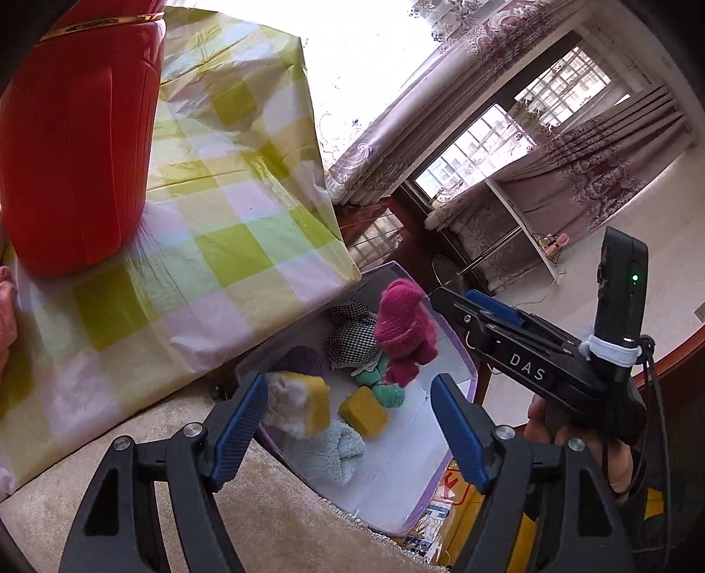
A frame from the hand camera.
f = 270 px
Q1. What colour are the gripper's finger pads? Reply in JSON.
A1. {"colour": "blue"}

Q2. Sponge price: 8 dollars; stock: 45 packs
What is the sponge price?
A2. 8 dollars

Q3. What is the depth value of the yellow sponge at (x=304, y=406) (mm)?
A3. 217 millimetres

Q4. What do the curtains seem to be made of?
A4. Fabric

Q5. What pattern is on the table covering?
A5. Checked squares

